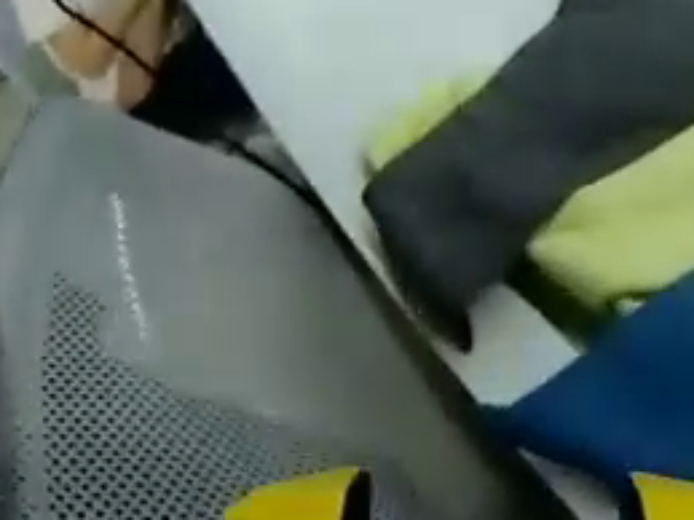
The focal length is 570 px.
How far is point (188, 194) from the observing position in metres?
0.270

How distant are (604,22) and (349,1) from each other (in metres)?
0.235

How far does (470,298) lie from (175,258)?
0.399ft

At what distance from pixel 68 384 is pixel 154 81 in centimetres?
104.9

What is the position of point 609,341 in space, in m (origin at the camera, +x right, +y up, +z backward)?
(0.079, -0.026, -0.158)

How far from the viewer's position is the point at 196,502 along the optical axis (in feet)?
0.512

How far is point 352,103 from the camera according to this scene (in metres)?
0.354

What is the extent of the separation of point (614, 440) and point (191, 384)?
137mm

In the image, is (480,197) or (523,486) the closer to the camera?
(523,486)

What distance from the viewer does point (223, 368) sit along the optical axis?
20.3 centimetres

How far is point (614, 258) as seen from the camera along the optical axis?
0.184m

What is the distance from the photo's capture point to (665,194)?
188 mm

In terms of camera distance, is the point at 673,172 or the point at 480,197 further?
the point at 480,197

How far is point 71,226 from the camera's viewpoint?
20.5 centimetres

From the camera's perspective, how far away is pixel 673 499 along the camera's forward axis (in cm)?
8.1

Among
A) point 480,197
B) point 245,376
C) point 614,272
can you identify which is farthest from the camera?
point 480,197

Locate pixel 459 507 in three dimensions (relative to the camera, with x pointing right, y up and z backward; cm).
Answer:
(3.8, -9.3, -19.6)

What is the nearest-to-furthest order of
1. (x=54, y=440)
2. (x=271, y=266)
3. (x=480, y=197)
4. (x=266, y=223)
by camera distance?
(x=54, y=440)
(x=480, y=197)
(x=271, y=266)
(x=266, y=223)

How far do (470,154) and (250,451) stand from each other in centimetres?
16.4

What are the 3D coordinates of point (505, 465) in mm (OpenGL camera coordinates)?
(56, -78, -198)

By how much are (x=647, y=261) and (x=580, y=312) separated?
1.29 inches

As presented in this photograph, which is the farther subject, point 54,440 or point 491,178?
point 491,178

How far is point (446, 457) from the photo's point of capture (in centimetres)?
21.1
